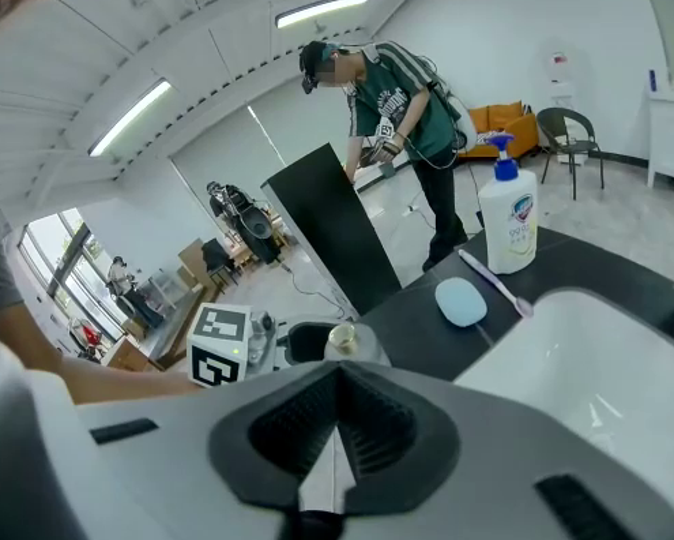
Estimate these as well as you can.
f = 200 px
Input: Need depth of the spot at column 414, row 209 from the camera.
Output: 84.6 inches.
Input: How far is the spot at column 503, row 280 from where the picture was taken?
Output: 10.0 inches.
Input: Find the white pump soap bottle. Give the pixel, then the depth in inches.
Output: column 508, row 216, 8.1 inches
